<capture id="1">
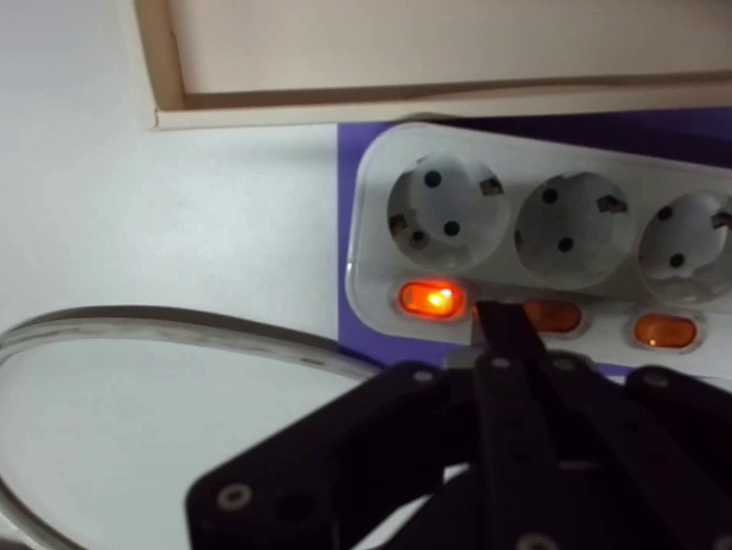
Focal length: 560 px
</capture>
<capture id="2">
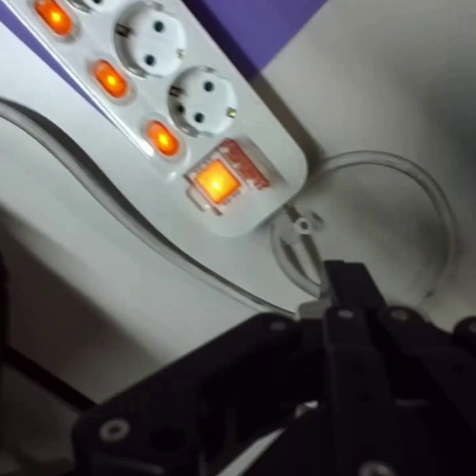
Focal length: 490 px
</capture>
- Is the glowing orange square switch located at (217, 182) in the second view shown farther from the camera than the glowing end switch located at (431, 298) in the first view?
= yes
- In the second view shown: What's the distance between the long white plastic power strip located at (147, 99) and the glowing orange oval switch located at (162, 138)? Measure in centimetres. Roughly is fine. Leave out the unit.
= 2
